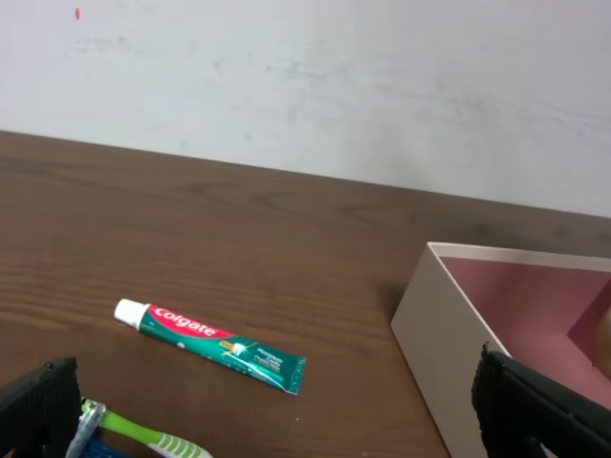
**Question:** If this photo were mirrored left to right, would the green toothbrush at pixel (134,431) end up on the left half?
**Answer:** no

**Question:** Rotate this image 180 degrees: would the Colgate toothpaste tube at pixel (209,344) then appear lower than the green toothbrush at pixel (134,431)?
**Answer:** yes

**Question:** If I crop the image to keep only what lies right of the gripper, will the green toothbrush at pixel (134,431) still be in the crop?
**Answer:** no

